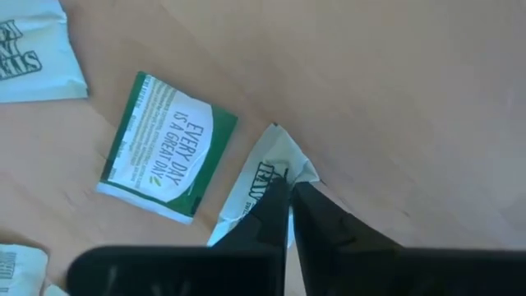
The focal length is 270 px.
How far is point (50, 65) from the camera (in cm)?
10.0
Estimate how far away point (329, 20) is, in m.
0.098
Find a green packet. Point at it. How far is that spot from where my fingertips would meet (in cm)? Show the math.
Where the fingertips would meet: at (289, 193), depth ≈ 10.9 cm
Green packet: at (174, 131), depth ≈ 10.6 cm
Forward = object depth - fingertip depth = 10.6 - 10.9 = -0.3 cm
Right of the fingertips ≈ -4.6 cm
Down from the fingertips ≈ -2.5 cm
Total distance = √(forward² + right² + down²) = √((-0.3)² + (-4.6)² + (-2.5)²) = 5.2 cm
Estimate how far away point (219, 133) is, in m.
0.107
